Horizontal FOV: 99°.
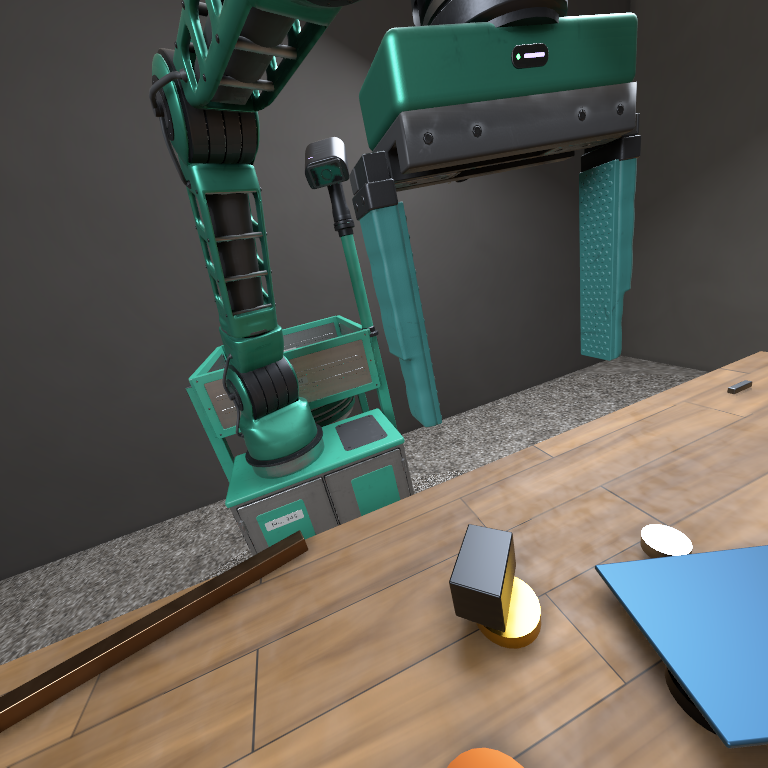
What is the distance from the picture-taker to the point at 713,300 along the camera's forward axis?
2.093 meters

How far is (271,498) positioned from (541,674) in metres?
0.546

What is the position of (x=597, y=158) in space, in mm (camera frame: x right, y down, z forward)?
(126, -134, 193)

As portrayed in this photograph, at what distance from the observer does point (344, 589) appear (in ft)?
1.361

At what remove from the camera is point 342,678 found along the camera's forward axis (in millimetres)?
324

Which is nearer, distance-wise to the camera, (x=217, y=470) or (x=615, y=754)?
(x=615, y=754)

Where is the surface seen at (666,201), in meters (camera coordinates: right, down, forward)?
(1.881, -1.215, 2.169)

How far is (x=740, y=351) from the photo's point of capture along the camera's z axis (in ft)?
6.705

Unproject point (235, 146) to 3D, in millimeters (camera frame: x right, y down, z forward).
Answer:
(-192, -308, 422)

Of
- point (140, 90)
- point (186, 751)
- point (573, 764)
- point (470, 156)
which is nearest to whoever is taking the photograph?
point (470, 156)

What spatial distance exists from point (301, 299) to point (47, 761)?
5.930ft

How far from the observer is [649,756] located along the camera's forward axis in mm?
236

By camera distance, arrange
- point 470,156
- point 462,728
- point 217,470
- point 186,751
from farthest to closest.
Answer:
point 217,470
point 186,751
point 462,728
point 470,156

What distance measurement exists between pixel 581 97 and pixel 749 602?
0.433 metres

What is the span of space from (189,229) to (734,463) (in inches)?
82.56

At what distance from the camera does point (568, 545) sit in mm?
404

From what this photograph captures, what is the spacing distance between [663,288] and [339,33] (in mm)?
2572

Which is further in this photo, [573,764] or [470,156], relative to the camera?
[573,764]

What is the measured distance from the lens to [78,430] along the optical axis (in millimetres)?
1727

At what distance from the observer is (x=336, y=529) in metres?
0.516

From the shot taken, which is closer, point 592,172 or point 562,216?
point 592,172

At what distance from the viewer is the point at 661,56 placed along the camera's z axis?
197.4cm

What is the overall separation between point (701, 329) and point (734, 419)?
2.301 m
